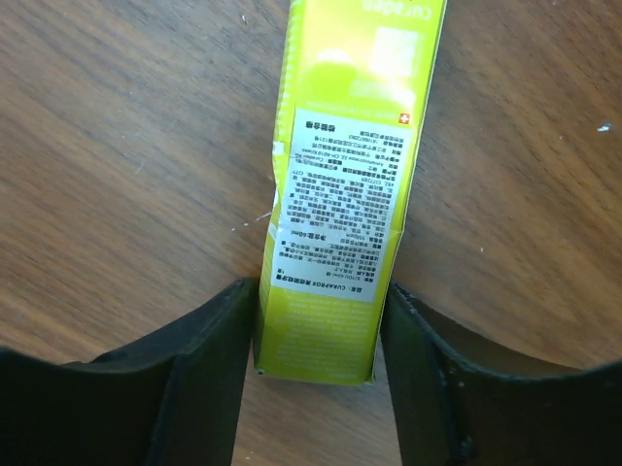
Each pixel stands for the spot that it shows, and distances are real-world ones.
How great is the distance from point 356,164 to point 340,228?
20mm

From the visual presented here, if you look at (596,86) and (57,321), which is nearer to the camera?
(596,86)

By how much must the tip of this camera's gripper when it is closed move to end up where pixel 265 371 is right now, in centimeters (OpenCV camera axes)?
(-1.6, 2.7, -2.1)

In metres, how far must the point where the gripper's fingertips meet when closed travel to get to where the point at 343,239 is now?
0.038

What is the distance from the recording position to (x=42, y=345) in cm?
16.0

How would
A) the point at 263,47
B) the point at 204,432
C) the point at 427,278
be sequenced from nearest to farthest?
the point at 204,432 < the point at 263,47 < the point at 427,278

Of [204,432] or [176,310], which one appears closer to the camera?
[204,432]

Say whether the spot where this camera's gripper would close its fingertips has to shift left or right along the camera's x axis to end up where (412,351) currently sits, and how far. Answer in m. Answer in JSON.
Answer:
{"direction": "right", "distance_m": 0.025}

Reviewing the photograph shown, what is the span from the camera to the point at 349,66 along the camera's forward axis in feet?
0.347

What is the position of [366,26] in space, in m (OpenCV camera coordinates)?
(0.013, -0.058, 0.103)

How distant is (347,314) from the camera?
0.403 ft

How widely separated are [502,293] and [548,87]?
79mm

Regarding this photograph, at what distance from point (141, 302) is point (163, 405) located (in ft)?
0.326

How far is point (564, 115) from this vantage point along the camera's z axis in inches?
5.38

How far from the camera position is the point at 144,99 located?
0.446 ft

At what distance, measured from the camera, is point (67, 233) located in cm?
14.8

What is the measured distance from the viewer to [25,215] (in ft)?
0.480

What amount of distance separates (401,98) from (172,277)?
4.26 inches

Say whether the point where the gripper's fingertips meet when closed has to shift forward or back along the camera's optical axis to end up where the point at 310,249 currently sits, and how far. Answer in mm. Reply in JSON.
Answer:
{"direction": "back", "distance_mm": 31}

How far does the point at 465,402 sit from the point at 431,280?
93 mm

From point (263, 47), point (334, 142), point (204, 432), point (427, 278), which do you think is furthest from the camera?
point (427, 278)

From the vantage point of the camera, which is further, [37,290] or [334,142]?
[37,290]

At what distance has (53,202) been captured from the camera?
14.5 cm

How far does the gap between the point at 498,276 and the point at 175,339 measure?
0.123 meters

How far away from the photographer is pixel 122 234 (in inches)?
5.83

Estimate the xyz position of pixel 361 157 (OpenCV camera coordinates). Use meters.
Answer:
(0.012, -0.024, 0.111)

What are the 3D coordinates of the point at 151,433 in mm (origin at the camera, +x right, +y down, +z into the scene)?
(-28, 32, 63)
